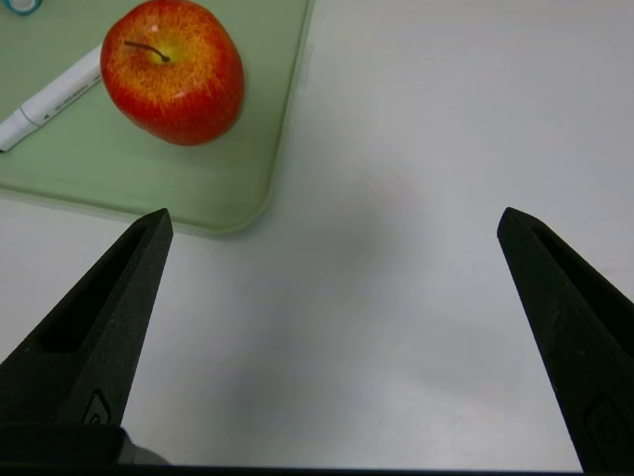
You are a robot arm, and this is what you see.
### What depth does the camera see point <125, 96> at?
about 8.8in

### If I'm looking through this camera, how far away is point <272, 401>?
about 10.3in

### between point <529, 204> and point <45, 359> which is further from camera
point <529, 204>

